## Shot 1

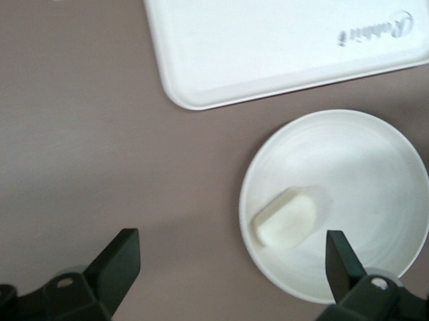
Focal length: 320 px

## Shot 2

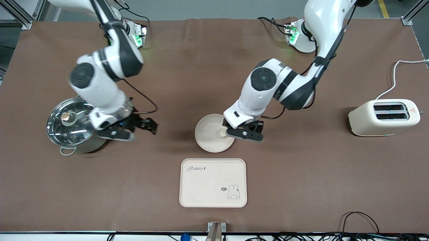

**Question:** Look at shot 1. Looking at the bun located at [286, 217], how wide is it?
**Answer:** roughly 6.7 centimetres

